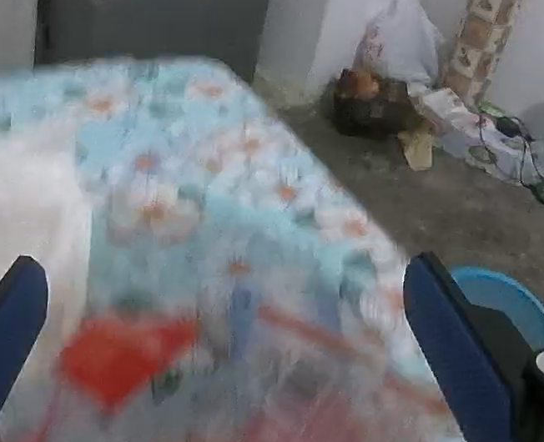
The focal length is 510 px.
In this image, is the point at column 337, row 142 over 3 m away from the camera? Reply YES or NO.
Answer: NO
whats closer to the camera the red wrapper at pixel column 125, row 349 or the light blue floral cloth at pixel column 192, row 132
Answer: The red wrapper
What depth would a depth sensor at the camera report for the point at column 505, row 163, in m?
Answer: Approximately 1.40 m
depth of the point at column 127, row 435
I need it in m.
Answer: Approximately 0.29 m
Would you say the point at column 474, row 293 or the point at column 314, row 101 is farther from the camera?
Answer: The point at column 314, row 101
Is the camera more than 3.5 m away from the point at column 479, row 80? Reply YES or NO.
Answer: NO
The point at column 300, row 138 closer than 0.7 m to the lens? Reply YES or NO.
Answer: NO
Please give distance of the point at column 337, row 142 from the light blue floral cloth at pixel column 192, row 132. I need it in m.
Answer: Approximately 0.93 m
